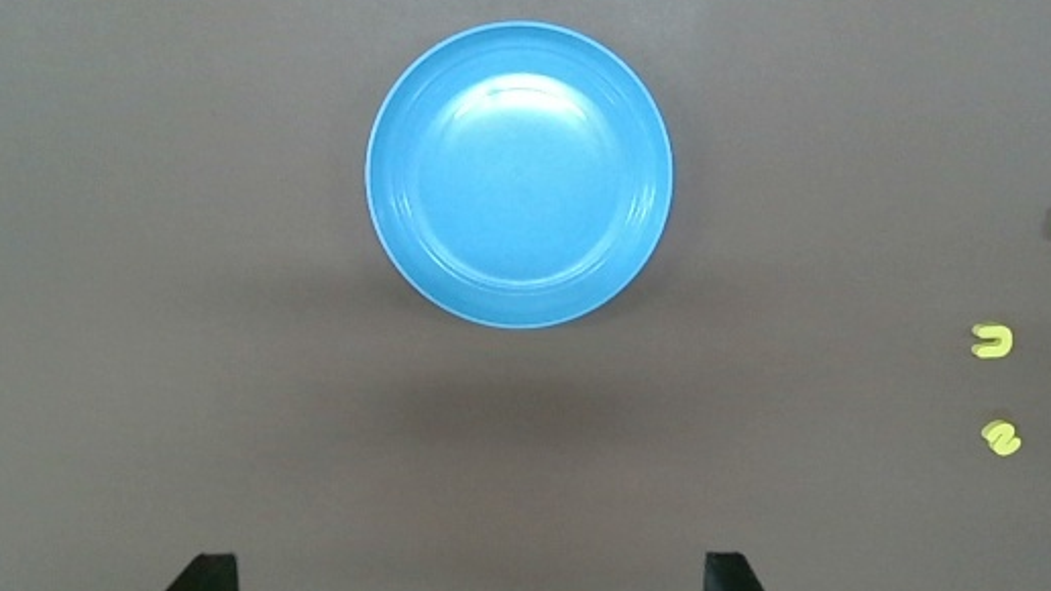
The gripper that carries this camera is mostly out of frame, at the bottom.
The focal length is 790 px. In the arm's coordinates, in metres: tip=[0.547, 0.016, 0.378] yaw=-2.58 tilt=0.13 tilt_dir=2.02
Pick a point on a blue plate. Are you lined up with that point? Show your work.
Blue plate: at (520, 151)
Spot straight below the gripper: (516, 242)
Error right in the image ~ 0.004 m
Error up in the image ~ 0.059 m
Image right, in the arm's axes = (cos(yaw), sin(yaw)) = (cos(-2.58), sin(-2.58)) = (-0.846, -0.533)
Image up, in the arm's axes = (-sin(yaw), cos(yaw)) = (0.533, -0.846)
Move = error right * image right + error up * image up = 0.004 * (-0.846, -0.533) + 0.059 * (0.533, -0.846) = (0.028, -0.052) m
New position = tip + move = (0.547, 0.016) + (0.028, -0.052) = (0.575, -0.036) m
Distance to move = sqrt(0.028**2 + (-0.052)**2) = 0.059 m
Lined up (within 0.02 m)? 0.059 >= 0.02, so no
